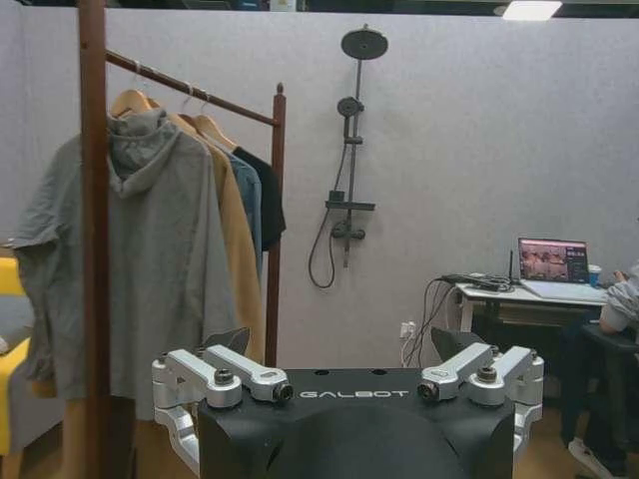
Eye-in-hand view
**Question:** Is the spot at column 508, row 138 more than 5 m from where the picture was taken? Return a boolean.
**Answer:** False

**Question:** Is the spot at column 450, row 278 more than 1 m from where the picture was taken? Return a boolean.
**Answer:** True

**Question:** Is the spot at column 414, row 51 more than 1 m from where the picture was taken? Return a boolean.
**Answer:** True

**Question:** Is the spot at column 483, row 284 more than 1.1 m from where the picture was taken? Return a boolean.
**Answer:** True

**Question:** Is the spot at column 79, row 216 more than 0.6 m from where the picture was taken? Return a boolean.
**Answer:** True

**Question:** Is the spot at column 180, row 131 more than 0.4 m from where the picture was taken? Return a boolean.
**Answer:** True

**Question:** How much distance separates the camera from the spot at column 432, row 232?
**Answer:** About 2.24 m from the camera.

